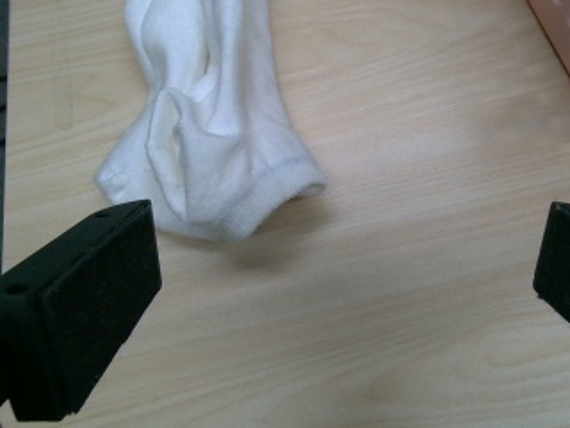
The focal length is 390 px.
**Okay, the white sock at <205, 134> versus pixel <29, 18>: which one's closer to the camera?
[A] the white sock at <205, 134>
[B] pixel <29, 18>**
A

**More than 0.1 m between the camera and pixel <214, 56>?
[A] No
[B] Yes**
B

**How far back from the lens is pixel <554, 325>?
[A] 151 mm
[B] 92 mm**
A

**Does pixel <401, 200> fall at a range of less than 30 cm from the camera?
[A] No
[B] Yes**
B

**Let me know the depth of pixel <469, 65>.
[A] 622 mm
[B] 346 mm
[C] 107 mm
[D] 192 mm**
D

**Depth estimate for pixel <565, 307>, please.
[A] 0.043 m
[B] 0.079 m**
B

